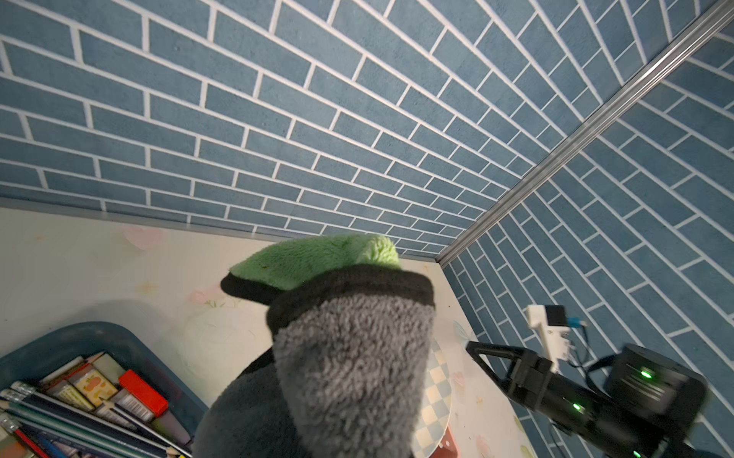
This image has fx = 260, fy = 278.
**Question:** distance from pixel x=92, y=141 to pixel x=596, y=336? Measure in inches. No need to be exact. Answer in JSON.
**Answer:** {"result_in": 38}

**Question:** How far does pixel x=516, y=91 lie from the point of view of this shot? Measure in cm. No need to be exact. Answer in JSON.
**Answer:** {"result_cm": 48}

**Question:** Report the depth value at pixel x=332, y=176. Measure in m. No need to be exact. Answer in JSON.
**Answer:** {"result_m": 0.52}

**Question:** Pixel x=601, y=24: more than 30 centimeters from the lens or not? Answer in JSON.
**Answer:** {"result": true}

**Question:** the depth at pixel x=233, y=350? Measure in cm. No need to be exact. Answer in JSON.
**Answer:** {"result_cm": 40}

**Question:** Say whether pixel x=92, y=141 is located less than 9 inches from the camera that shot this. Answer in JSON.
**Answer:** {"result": false}

